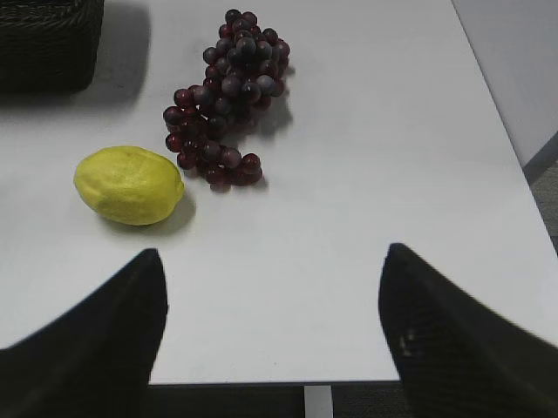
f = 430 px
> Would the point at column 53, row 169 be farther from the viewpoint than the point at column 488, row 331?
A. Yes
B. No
A
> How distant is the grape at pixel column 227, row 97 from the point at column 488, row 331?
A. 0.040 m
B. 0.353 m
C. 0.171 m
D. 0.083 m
B
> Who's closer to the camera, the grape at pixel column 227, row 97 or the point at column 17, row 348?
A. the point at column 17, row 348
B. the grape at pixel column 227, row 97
A
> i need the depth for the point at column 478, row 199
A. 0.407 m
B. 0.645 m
A
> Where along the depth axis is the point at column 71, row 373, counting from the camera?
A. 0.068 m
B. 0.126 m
A
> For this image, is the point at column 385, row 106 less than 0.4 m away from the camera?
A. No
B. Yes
A
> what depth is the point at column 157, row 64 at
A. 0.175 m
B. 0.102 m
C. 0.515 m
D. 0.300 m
C
